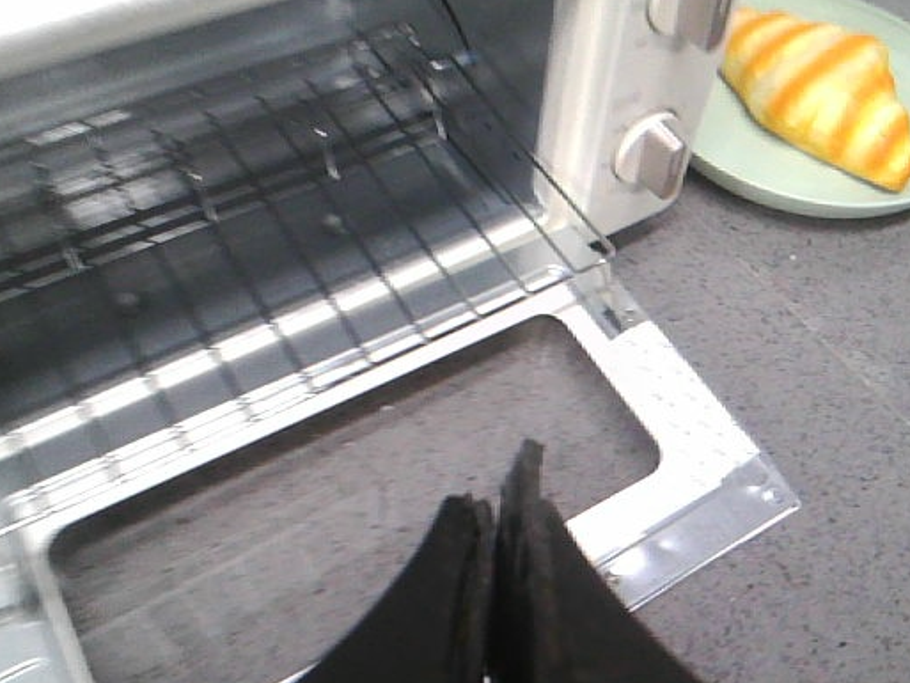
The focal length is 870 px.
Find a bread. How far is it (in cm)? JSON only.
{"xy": [815, 84], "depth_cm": 47.9}
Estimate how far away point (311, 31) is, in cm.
45.8
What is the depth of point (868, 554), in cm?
36.4
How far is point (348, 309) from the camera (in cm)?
36.9
